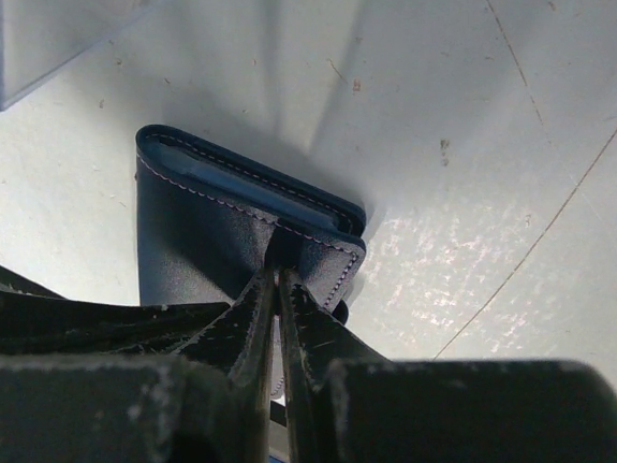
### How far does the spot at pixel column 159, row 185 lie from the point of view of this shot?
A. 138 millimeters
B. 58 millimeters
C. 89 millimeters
A

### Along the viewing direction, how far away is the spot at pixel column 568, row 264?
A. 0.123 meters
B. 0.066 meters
A

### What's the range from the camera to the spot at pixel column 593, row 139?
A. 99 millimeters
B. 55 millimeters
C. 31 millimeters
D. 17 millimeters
A

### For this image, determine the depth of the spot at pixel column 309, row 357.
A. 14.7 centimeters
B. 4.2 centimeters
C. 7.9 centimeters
C

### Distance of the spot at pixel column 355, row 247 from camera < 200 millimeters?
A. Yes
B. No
A

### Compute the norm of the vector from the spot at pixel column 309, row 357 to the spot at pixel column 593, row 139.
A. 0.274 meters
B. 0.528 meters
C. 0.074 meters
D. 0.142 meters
C

